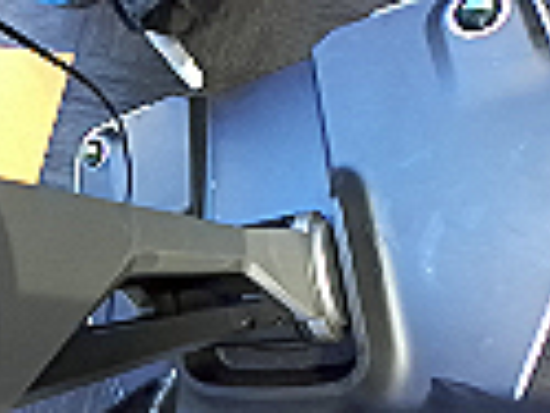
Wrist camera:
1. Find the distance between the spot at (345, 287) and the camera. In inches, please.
15.6in
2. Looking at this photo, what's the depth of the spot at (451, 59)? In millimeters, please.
444mm
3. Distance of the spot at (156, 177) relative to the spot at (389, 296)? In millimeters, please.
358mm
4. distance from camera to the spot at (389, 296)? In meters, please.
0.401m
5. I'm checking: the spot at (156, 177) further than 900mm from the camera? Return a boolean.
false
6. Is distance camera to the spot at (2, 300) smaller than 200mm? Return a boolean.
true
